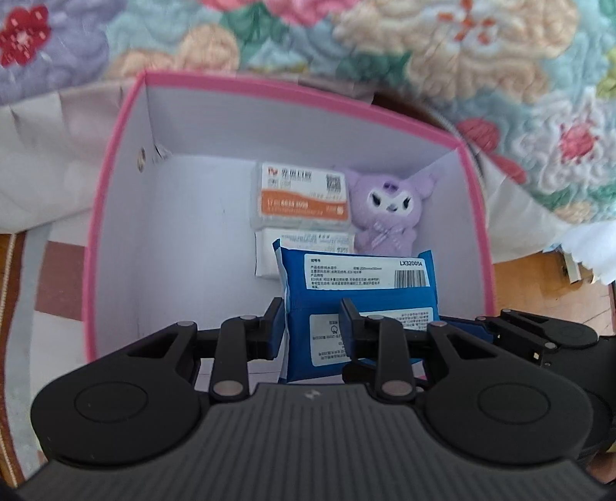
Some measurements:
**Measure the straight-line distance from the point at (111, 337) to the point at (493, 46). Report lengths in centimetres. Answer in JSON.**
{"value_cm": 30.6}

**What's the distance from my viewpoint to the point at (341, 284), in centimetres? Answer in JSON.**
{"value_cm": 14.9}

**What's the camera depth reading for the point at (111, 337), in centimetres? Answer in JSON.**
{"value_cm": 13.6}

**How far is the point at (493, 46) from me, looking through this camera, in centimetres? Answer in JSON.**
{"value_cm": 12.9}

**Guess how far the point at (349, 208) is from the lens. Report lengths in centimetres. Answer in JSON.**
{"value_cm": 27.8}

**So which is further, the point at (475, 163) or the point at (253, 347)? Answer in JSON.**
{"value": "point at (475, 163)"}

